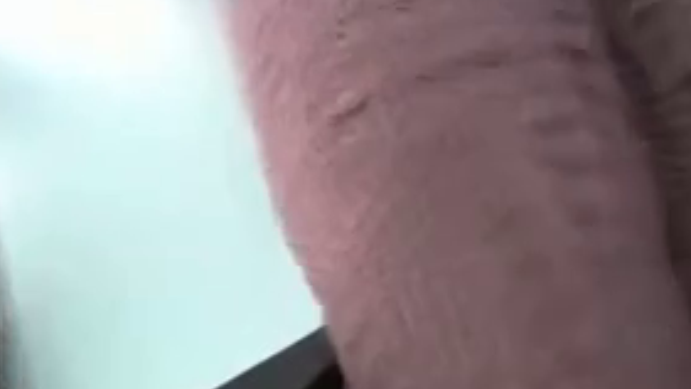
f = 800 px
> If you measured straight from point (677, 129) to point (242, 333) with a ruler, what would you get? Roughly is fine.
My estimate is 6 inches.
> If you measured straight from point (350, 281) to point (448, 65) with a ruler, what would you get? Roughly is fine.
My estimate is 1 inch.
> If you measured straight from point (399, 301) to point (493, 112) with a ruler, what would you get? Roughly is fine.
My estimate is 1 inch.
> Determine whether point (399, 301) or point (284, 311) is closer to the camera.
Point (399, 301), by the look of it.
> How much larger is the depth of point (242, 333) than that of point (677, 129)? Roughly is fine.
Point (242, 333) is farther by 5 inches.
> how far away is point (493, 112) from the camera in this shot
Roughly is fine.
Roughly 4 inches from the viewpoint.
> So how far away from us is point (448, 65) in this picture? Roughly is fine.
Approximately 4 inches.
